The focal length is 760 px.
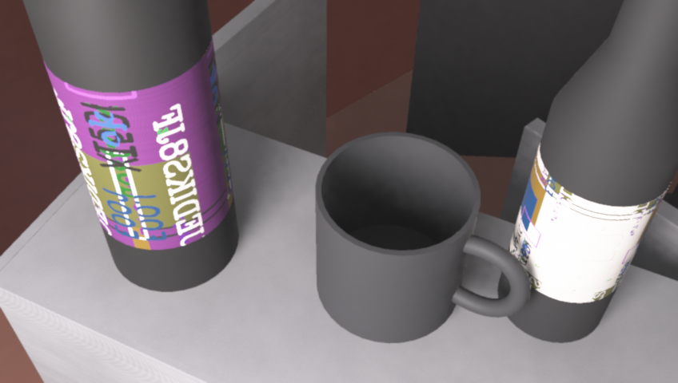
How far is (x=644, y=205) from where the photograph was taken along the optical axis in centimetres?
33.4

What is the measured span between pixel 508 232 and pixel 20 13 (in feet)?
8.316

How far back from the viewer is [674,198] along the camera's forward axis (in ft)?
2.541

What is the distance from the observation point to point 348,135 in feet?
3.222

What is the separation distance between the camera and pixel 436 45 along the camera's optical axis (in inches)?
25.76

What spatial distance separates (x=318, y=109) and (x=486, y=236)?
14.29 inches

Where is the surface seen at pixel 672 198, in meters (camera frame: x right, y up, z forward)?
(0.340, -0.007, 0.778)

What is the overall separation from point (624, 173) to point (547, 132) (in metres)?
0.040

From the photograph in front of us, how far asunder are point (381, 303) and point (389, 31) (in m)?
2.274

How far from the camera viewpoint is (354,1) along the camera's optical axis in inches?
105.94

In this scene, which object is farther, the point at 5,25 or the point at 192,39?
the point at 5,25

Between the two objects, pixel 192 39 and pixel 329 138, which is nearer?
pixel 192 39

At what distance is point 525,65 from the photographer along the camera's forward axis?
667mm

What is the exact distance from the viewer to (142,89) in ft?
1.067

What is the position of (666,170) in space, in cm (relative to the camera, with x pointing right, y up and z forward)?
(13.7, 0.9, 31.9)

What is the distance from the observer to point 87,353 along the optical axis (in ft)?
1.477

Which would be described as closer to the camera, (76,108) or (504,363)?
(76,108)
